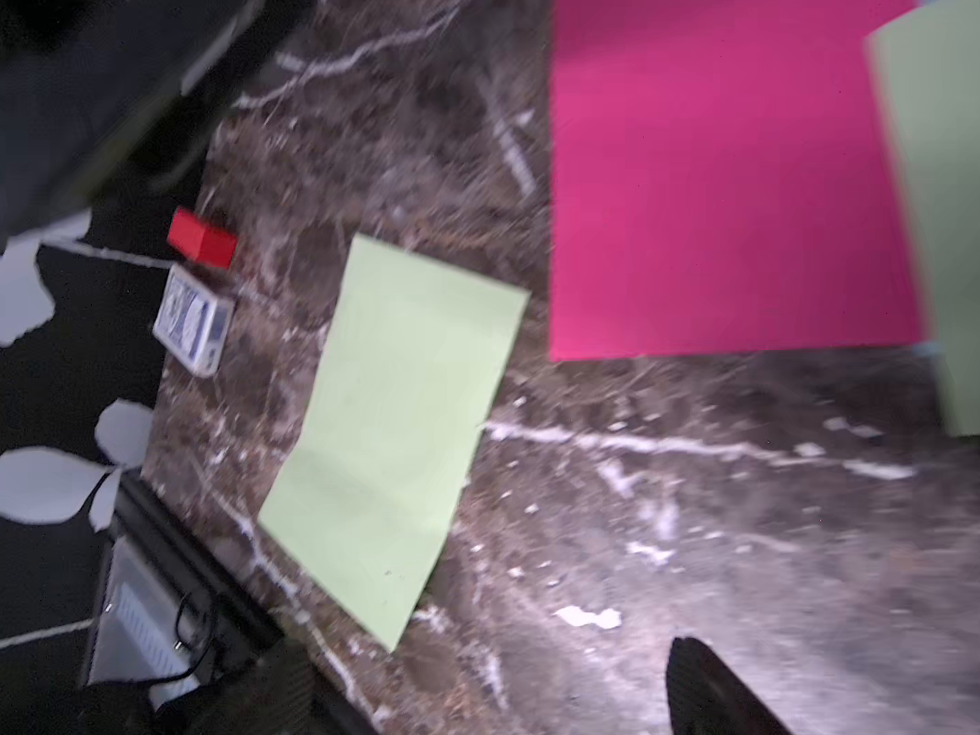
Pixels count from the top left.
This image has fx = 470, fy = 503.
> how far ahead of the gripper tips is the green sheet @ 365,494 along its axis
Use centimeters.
approx. 18.2 cm
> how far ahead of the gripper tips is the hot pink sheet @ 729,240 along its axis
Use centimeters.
approx. 14.6 cm
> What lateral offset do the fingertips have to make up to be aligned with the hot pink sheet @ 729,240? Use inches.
right 4.1 in
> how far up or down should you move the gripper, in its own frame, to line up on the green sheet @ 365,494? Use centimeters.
down 10.7 cm
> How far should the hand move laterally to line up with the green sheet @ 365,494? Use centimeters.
left 8.1 cm
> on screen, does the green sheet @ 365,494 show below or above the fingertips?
above
